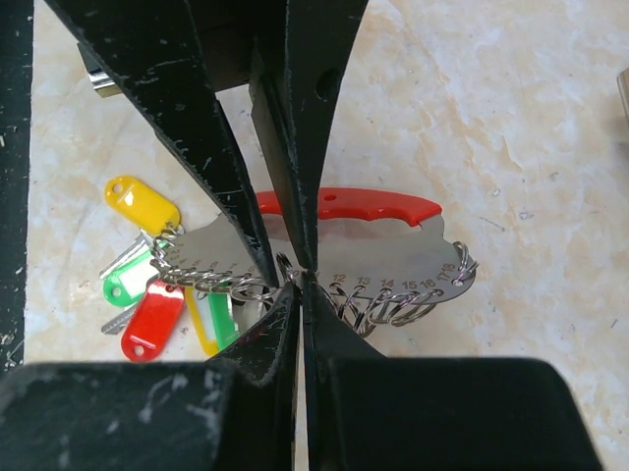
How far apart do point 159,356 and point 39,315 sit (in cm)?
7.0

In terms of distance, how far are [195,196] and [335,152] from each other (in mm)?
92

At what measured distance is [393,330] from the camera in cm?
23.3

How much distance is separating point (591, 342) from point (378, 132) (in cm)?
19.4

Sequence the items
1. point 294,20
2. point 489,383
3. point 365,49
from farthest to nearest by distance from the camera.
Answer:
1. point 365,49
2. point 294,20
3. point 489,383

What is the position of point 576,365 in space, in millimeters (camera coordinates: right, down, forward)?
(167, 81, 243)

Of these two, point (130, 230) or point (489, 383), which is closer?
point (489, 383)

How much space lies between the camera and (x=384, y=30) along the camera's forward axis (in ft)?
0.881

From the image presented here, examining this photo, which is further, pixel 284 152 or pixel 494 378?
pixel 284 152

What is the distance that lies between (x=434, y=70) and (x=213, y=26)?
0.211 metres

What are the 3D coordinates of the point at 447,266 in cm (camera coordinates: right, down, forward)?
(5.2, 1.1, 14.9)

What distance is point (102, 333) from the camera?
0.214 m

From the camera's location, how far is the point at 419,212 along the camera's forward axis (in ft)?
0.591

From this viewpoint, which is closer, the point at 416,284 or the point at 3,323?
the point at 416,284

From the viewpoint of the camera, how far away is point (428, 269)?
5.84 inches

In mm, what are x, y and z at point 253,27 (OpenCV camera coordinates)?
(-17, -57, 103)

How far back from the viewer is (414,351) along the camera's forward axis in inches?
9.14

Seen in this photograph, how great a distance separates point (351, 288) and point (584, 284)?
7.79 inches

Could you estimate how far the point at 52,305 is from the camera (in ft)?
0.699

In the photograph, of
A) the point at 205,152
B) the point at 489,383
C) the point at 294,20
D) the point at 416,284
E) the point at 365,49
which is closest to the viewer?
the point at 489,383

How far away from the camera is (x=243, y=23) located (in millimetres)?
101

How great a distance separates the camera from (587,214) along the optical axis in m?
0.263

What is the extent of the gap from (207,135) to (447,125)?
8.20 inches
